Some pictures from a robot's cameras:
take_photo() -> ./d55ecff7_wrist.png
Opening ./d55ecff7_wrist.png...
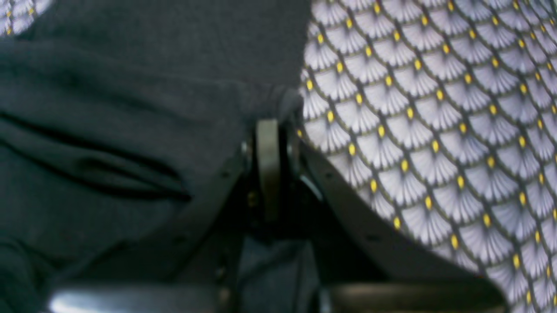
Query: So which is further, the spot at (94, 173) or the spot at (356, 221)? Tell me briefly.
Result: Looks like the spot at (94, 173).
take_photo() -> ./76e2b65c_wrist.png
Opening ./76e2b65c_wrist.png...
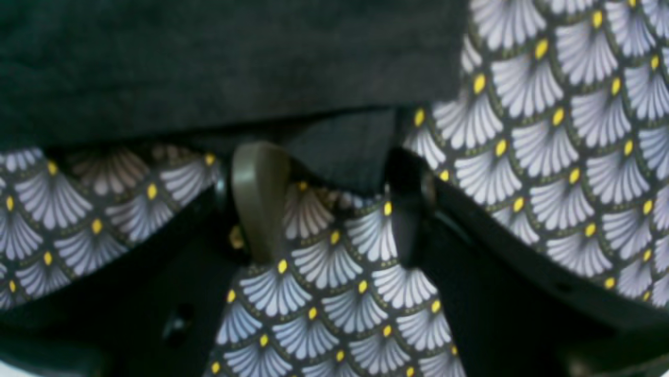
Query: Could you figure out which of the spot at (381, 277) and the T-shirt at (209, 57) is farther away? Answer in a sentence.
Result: That's the spot at (381, 277).
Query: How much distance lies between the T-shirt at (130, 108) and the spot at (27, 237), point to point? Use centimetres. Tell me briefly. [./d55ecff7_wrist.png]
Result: About 10.2 cm.
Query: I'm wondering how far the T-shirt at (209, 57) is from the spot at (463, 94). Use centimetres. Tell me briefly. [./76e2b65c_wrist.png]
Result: approx 9.8 cm
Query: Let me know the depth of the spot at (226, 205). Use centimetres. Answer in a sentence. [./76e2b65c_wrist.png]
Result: That's 7.9 cm.
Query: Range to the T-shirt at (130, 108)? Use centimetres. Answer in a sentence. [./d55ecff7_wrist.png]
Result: It's roughly 16.2 cm from the lens.
